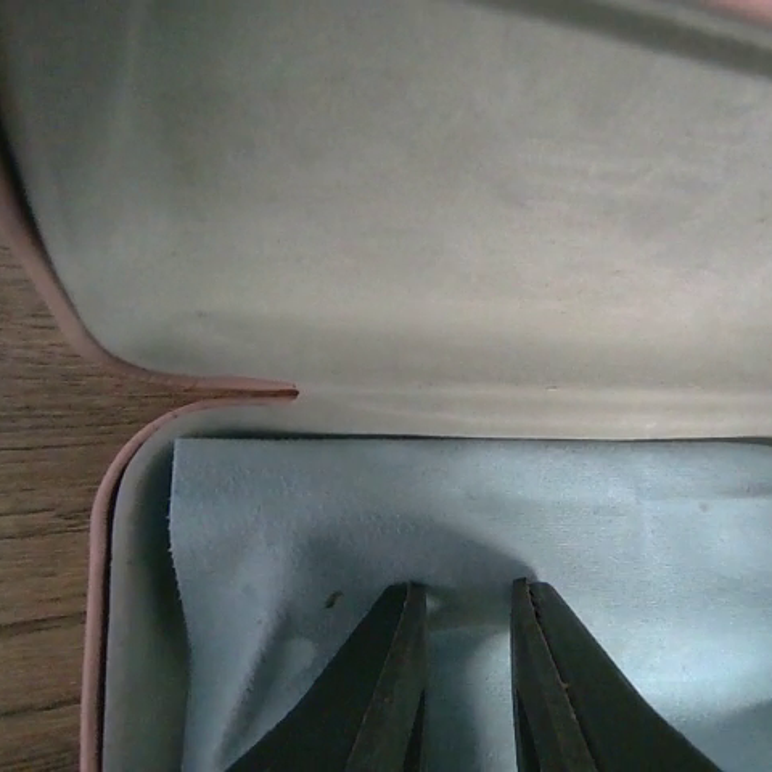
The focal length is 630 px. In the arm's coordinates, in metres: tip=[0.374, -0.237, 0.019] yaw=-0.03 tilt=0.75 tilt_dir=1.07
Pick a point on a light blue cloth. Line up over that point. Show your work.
Light blue cloth: at (621, 531)
Going straight down, the gripper lands at: (470, 621)
Offset right in the picture ≈ 0.026 m
Offset up in the picture ≈ 0.013 m
Picture right, in the arm's axes = (cos(yaw), sin(yaw)) = (cos(-0.03), sin(-0.03)) = (1.000, -0.030)
Picture up, in the arm's axes = (-sin(yaw), cos(yaw)) = (0.030, 1.000)
Move = offset right * picture right + offset up * picture up = 0.026 * (1.000, -0.030) + 0.013 * (0.030, 1.000) = (0.026, 0.012) m
Target = tip + move = (0.374, -0.237) + (0.026, 0.012) = (0.400, -0.225) m
Distance to move = sqrt(0.026^2 + 0.012^2) = 0.029 m
Lined up already (within 0.02 m)? 0.029 >= 0.02, so no
